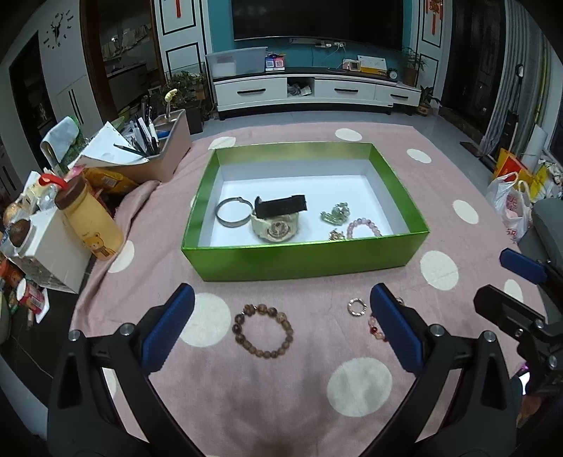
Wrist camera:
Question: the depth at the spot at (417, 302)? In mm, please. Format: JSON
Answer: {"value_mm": 223}

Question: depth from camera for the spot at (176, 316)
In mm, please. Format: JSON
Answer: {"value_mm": 84}

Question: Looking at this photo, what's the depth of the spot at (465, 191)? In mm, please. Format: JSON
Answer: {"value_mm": 367}

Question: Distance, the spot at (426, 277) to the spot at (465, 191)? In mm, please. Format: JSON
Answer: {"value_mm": 300}

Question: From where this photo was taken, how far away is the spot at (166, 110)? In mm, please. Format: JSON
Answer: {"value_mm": 370}

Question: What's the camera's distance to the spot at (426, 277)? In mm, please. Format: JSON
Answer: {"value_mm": 245}

